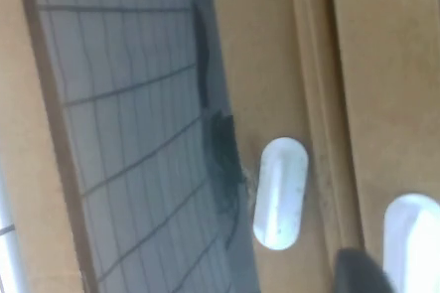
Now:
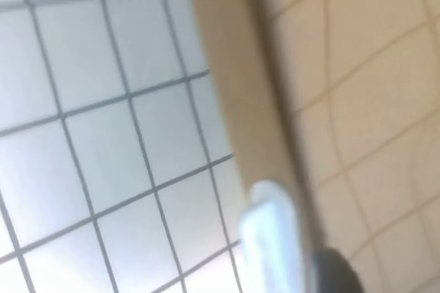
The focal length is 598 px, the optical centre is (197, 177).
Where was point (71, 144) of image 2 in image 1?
out of view
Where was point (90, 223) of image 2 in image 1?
out of view
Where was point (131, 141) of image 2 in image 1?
out of view
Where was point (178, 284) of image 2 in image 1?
out of view
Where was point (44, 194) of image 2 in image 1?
out of view
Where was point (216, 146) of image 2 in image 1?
out of view
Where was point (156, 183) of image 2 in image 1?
out of view
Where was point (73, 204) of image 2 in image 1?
out of view
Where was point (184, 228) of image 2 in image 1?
out of view
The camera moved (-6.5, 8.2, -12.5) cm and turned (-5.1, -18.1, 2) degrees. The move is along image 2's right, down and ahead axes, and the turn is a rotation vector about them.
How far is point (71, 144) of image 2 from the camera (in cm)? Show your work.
Match in image 1: out of view, so can't triangulate
Depth ≈ 27.6 cm
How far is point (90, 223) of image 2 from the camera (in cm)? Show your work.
Match in image 1: out of view, so can't triangulate
Depth ≈ 28.1 cm
